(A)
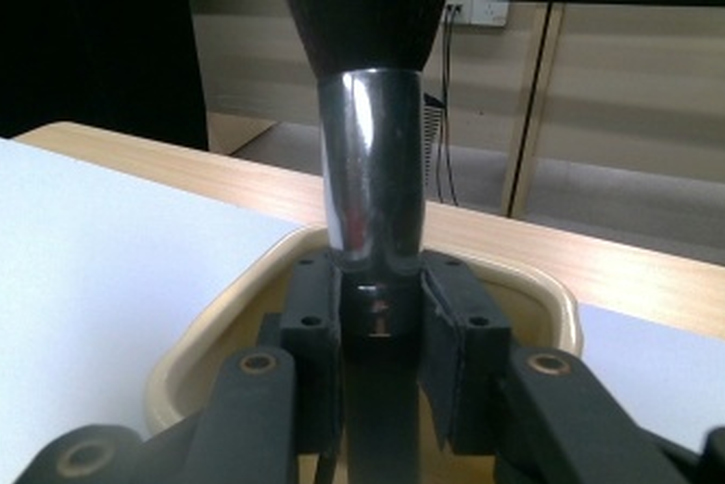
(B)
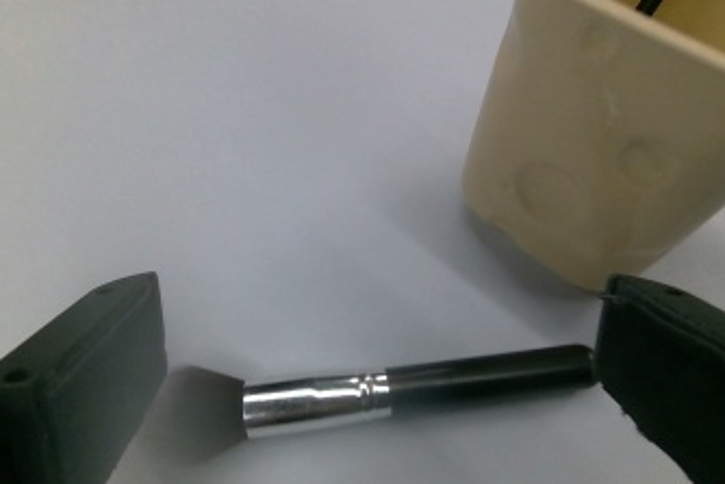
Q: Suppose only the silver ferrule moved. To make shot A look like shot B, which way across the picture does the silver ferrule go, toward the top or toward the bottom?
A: toward the bottom
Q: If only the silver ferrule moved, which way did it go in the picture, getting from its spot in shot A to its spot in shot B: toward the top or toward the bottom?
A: toward the bottom
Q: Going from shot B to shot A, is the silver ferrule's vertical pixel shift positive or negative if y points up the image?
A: positive
